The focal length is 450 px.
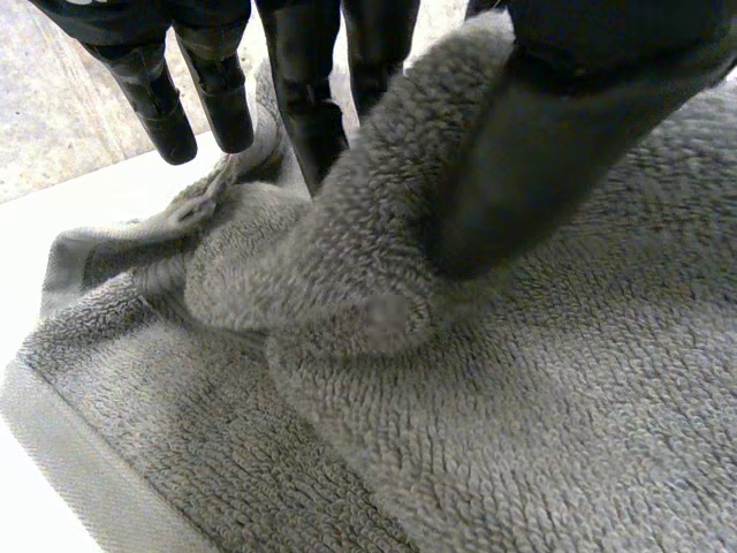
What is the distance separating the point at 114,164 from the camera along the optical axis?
1.953 feet

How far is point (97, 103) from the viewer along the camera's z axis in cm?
56.5

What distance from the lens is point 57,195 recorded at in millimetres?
525

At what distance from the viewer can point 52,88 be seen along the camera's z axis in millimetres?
533

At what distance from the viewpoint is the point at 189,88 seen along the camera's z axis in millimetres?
623

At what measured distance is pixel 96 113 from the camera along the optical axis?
0.567 meters

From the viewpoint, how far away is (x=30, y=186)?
0.549 metres

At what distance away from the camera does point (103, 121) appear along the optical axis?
574 mm

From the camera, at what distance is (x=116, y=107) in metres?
0.579
